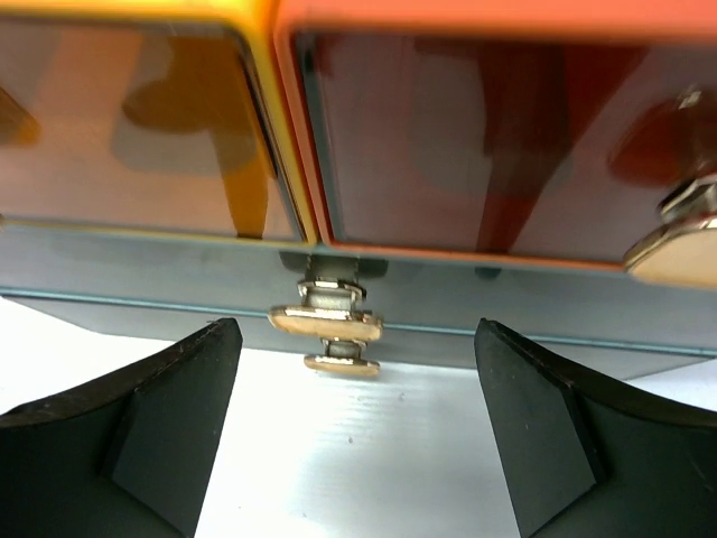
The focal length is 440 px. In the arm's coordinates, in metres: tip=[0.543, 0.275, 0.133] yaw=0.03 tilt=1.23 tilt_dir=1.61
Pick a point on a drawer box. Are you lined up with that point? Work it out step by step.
Drawer box: pixel (448, 146)
Going straight down, the gripper lands at: (354, 329)
Gap right in the picture ≈ 0.018 m
Gap up in the picture ≈ 0.010 m
Picture right, in the arm's axes = (cos(yaw), sin(yaw)) = (cos(0.03), sin(0.03)) = (1.000, 0.030)
Picture up, in the arm's axes = (-sin(yaw), cos(yaw)) = (-0.030, 1.000)
Move = gap right * picture right + gap up * picture up = 0.018 * (1.000, 0.030) + 0.010 * (-0.030, 1.000) = (0.018, 0.011) m
New position = tip + move = (0.543, 0.275) + (0.018, 0.011) = (0.561, 0.286) m
Length of the move = sqrt(0.018^2 + 0.011^2) = 0.021 m
Lined up (within 0.02 m)? 0.021 >= 0.02, so no
